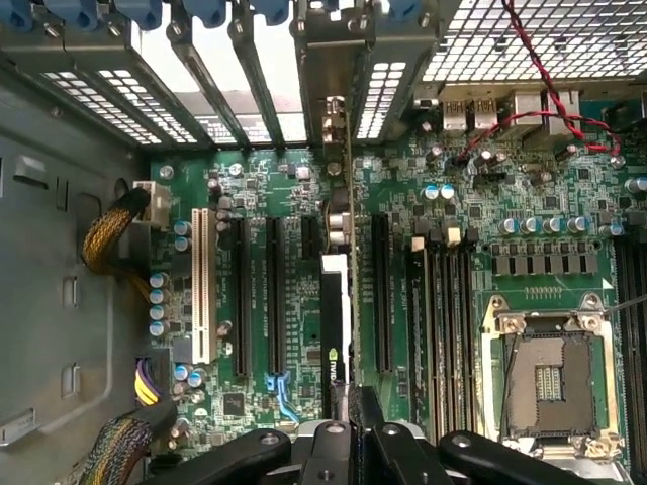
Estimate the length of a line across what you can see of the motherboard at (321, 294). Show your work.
Actual size ≈ 26.8 cm
Edges: (158, 291), (618, 301)
Apparent size = √((618 − 158)² + (301 − 291)²) = 460 px
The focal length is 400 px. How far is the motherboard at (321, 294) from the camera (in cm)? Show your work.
Depth = focal length × actual size / apparent size = 400 × 26.8 / 460 = 23.3 cm
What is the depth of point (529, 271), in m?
0.228
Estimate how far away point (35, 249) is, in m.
0.153
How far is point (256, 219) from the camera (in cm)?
23.6
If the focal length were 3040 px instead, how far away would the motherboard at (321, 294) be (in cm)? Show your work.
Depth = focal length × actual size / apparent size = 3040 × 26.8 / 460 = 177.1 cm
